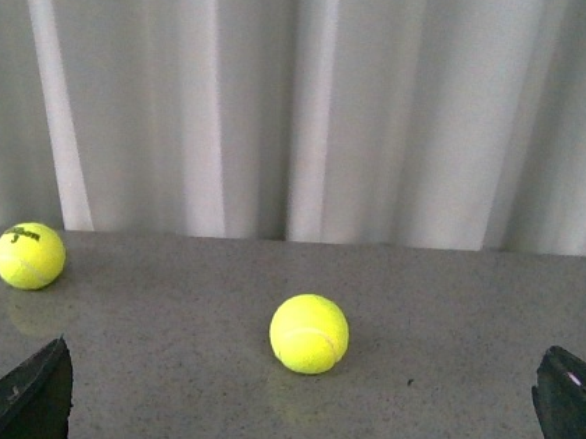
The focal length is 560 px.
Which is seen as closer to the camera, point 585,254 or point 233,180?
point 233,180

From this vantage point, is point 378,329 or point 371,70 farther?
point 371,70

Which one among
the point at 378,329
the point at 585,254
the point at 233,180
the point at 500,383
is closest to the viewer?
the point at 500,383

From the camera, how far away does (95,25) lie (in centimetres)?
56.1

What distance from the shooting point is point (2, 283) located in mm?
567

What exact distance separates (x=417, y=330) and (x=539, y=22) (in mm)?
324

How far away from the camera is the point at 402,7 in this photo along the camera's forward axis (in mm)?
571

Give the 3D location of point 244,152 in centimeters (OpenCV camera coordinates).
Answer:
(-5.6, -7.6, 63.5)

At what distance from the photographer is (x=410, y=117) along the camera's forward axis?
639mm

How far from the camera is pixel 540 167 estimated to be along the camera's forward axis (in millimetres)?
698

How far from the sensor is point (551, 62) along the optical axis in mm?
632

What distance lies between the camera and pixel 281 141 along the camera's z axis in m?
0.655

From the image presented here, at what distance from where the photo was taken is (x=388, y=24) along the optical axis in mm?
573

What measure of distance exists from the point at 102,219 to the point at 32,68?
191 millimetres

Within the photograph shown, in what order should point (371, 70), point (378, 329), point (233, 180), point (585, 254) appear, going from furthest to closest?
point (585, 254) → point (233, 180) → point (371, 70) → point (378, 329)

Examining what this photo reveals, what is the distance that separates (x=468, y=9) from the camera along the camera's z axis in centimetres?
57.0

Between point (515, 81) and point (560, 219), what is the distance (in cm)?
21.5

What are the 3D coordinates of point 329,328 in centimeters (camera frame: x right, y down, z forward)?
(3.0, 9.0, 45.9)

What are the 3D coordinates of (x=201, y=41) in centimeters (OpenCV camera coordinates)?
(-9.3, -18.1, 56.3)

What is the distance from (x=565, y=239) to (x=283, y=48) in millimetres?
427

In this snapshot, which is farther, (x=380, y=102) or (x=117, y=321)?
(x=380, y=102)

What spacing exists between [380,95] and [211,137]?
189mm

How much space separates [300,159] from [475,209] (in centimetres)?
21.8
